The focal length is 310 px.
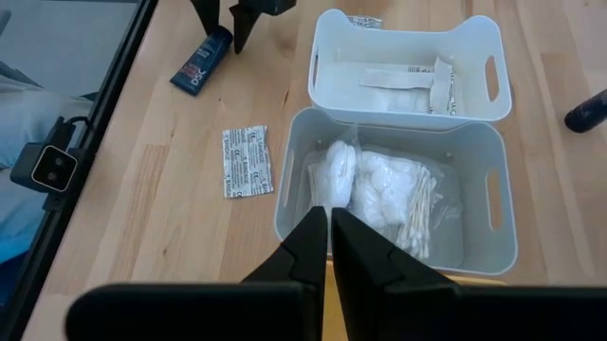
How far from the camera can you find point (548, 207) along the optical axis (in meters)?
0.329

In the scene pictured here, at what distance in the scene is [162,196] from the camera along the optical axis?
0.357m

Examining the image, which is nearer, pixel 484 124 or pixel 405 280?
pixel 405 280

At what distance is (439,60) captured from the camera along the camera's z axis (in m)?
0.389

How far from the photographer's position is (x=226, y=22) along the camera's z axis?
0.465 meters

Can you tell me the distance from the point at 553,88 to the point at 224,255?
1.480ft

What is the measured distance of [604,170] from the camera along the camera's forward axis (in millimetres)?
342

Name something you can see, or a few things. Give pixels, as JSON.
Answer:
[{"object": "grey tray", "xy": [295, 213]}]

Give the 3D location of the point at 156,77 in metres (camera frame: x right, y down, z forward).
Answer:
(-0.204, -0.129, 0.429)

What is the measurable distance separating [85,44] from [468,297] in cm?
207.0

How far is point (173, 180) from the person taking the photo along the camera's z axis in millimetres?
365

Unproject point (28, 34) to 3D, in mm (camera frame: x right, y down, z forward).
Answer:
(-1491, -736, 1667)

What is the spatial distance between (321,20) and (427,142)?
0.179 metres

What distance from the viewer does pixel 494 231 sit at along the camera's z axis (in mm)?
270

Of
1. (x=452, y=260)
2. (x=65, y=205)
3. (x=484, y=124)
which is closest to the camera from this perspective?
(x=484, y=124)

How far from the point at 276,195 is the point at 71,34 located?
1.930 meters

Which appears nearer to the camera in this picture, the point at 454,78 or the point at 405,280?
the point at 405,280

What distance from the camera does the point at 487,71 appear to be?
0.348m
